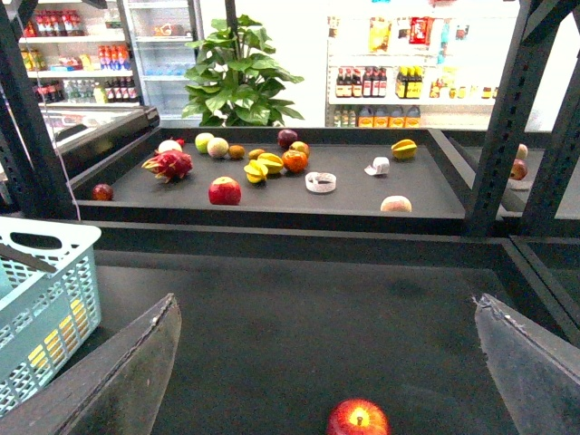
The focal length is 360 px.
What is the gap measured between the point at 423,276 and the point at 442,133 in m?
0.840

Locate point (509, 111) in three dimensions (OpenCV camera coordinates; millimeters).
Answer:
(398, -200, 650)

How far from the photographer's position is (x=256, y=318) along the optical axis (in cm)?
67.6

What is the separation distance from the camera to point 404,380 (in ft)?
1.825

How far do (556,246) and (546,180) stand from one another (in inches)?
5.72

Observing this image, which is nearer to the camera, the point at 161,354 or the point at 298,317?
the point at 161,354

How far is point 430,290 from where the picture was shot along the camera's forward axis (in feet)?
2.380

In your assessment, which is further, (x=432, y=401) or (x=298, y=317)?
(x=298, y=317)

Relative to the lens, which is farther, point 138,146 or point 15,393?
point 138,146

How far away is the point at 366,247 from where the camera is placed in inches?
31.11

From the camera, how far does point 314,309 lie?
693 mm

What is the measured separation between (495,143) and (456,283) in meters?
0.286

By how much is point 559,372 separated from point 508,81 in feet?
2.303

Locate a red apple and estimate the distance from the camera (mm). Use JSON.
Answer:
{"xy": [358, 420], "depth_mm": 442}

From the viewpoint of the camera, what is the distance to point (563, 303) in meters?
0.608

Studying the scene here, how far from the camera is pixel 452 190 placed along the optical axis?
3.603 feet

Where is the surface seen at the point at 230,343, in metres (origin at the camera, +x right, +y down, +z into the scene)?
(-0.105, 0.211, 0.628)

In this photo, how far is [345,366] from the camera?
1.910 ft
